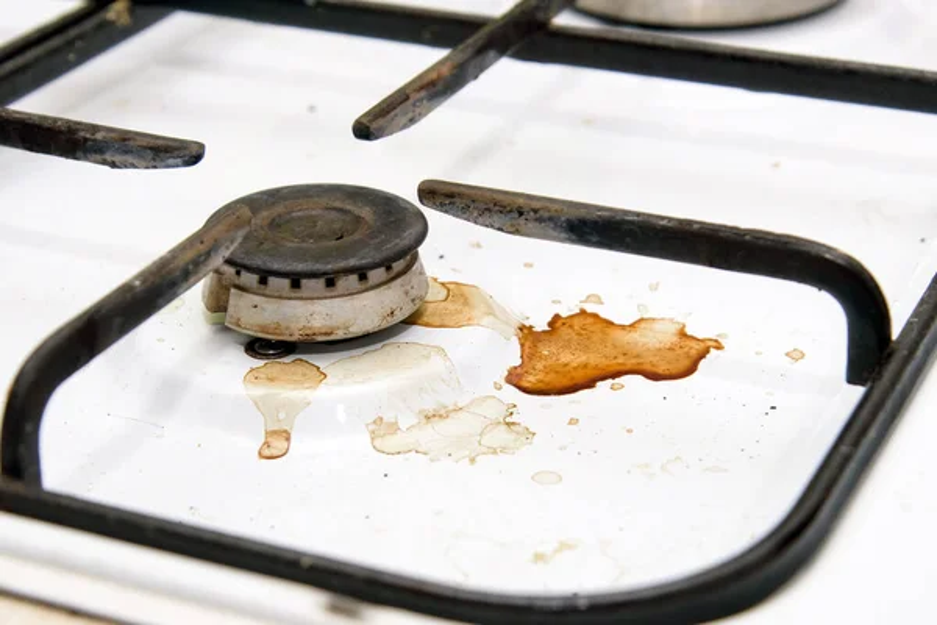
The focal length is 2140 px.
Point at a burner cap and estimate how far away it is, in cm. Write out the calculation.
Pixel: (320, 264)
Edge pixels: (203, 291), (425, 236)
Apparent span = √((425 - 203)² + (291 - 236)²) = 229 px
Actual span ≈ 7.5 cm
Depth = focal length · actual span / apparent span = 2140 · 7.5 / 229 = 70.1 cm
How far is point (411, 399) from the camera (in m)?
0.693
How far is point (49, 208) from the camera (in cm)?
81.7
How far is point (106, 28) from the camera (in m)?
0.971
